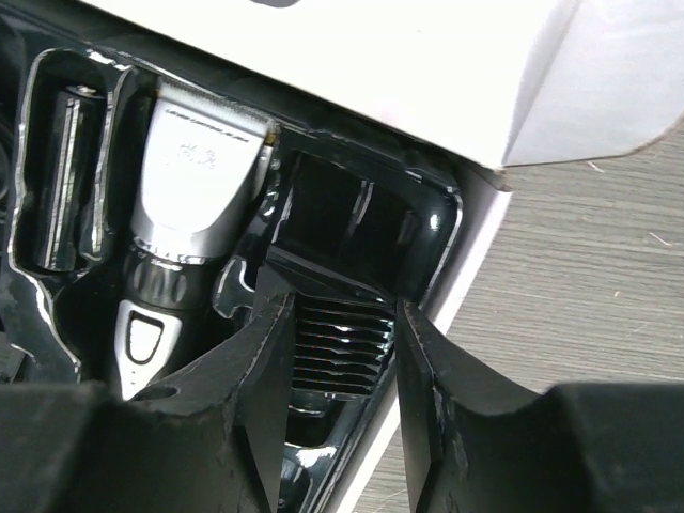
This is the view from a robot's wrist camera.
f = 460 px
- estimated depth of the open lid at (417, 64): 13.2 centimetres
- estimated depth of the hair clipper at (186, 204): 16.5 centimetres
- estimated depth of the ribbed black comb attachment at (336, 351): 14.9 centimetres
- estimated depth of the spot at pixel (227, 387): 7.9 centimetres
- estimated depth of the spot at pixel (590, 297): 21.6 centimetres
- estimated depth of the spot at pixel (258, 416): 6.1 centimetres
